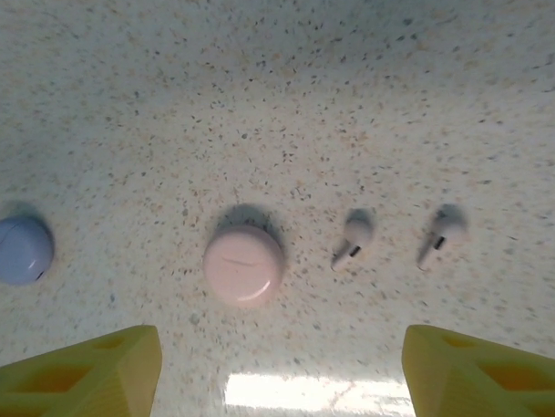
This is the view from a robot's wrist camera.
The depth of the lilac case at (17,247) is 24.2 centimeters.
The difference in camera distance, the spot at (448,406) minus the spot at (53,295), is -19.3 centimeters.
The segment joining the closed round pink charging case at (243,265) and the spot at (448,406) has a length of 14.5 centimeters.
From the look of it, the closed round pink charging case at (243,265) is 20.5 centimeters from the camera.
